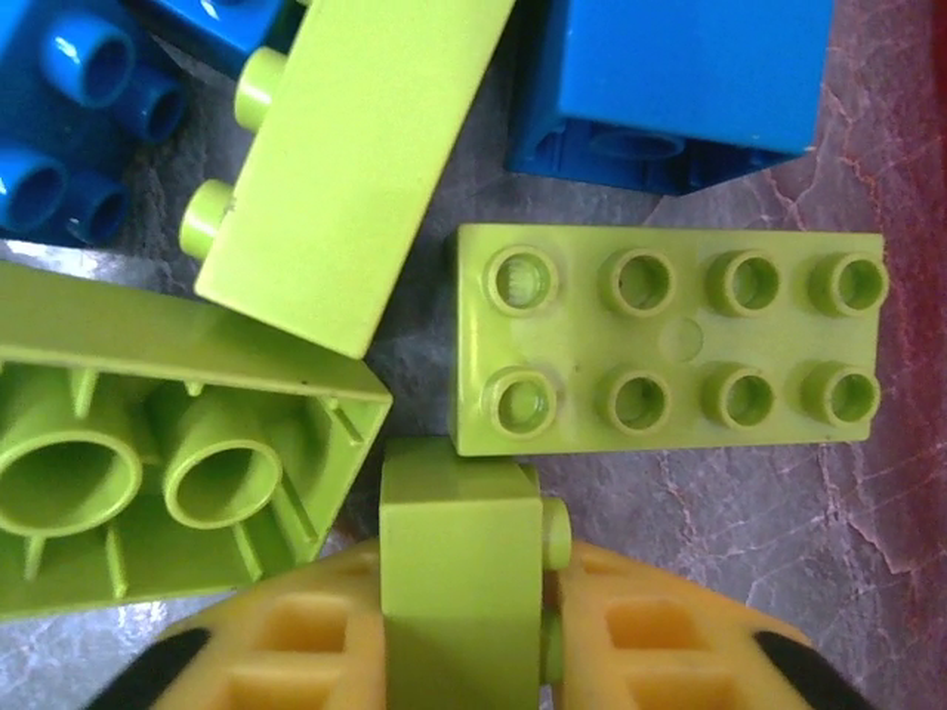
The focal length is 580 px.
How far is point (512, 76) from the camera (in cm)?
9.3
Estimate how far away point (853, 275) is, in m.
0.084
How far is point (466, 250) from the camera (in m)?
0.075
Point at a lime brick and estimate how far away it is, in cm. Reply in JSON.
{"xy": [459, 549], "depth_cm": 6.8}
